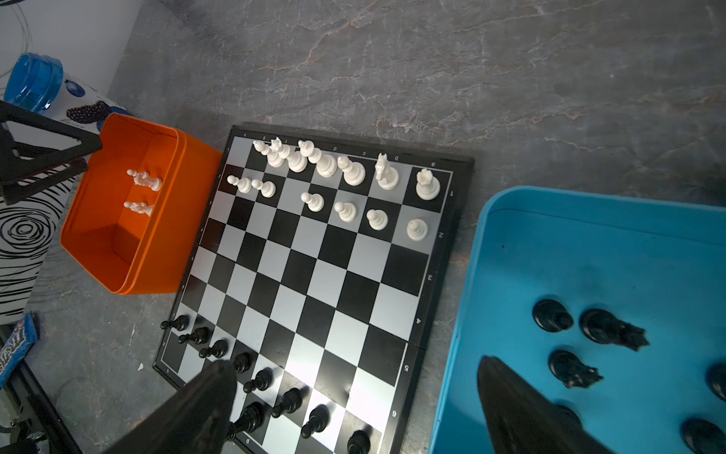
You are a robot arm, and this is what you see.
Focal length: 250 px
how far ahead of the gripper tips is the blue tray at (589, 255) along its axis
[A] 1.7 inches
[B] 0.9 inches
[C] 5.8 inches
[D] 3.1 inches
D
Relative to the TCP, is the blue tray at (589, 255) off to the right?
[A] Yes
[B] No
A
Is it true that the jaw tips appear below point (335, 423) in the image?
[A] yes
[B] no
B
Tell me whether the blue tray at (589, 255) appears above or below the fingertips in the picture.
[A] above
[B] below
A
